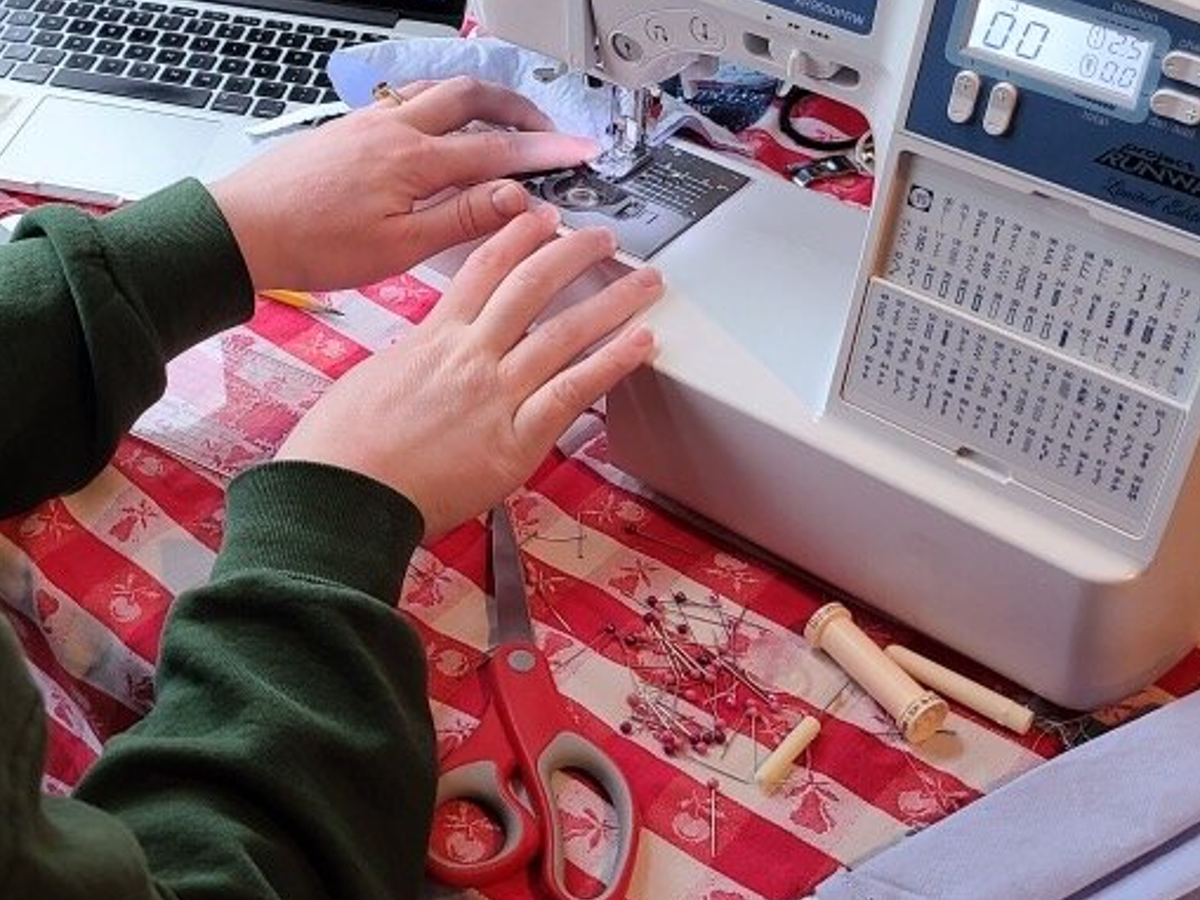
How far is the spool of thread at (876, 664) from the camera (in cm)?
86.2
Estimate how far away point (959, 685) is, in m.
0.859
